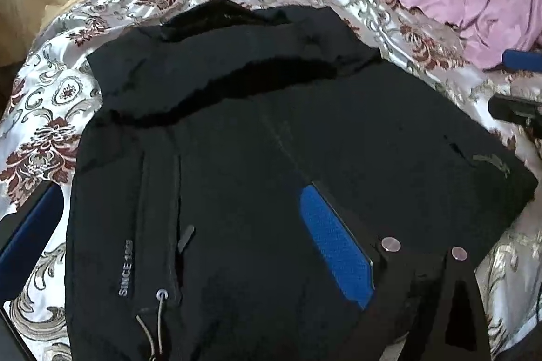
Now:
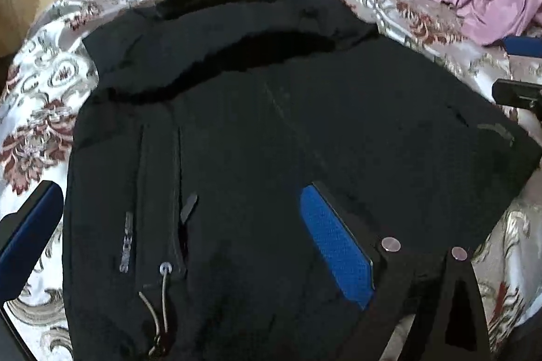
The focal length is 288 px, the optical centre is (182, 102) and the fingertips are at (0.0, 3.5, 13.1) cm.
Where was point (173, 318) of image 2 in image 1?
[168, 341]
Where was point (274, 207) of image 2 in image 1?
[268, 239]
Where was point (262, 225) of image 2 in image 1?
[255, 257]
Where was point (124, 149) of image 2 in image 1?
[125, 174]
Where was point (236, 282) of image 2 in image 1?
[228, 309]
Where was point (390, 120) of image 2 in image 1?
[388, 152]
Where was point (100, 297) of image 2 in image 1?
[100, 319]
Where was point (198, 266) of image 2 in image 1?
[193, 294]
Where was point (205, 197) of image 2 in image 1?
[202, 227]
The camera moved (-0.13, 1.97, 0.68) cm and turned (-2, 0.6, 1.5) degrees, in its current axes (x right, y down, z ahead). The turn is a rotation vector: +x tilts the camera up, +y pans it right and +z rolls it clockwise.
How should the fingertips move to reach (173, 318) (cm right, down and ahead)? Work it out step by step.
Same point in image 1: (168, 341)
Lens distortion: too large to triangulate
Depth by eye ~ 13.6 cm
Right of the camera ~ -0.5 cm
Down from the camera ~ 12.9 cm
From the fingertips = (right, down, depth) - fingertips = (-0.5, 12.9, 13.6) - (0.0, 3.5, 13.1) = (-0.5, 9.4, 0.5) cm
If I closed now, would that point be between the fingertips? no
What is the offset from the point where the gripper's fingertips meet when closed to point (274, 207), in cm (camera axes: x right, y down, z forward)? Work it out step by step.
Same point in image 1: (268, 239)
Lens distortion: too large to triangulate
Depth by eye ~ 19.0 cm
Right of the camera ~ 6.6 cm
Down from the camera ~ 7.6 cm
From the fingertips = (right, down, depth) - fingertips = (6.6, 7.6, 19.0) - (0.0, 3.5, 13.1) = (6.6, 4.1, 5.9) cm
If I closed now, would that point be between the fingertips? no
